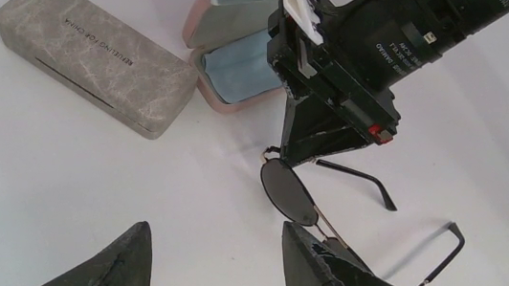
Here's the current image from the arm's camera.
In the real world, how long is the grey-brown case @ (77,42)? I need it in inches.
6.4 inches.
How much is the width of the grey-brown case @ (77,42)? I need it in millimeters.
71 millimeters.
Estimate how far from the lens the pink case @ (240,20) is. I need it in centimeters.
36.2 centimeters.
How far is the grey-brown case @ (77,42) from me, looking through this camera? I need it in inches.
12.9 inches.
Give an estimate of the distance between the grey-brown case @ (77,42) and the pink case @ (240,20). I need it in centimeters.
14.0 centimeters.
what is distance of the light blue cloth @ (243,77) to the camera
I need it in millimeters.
392 millimeters.
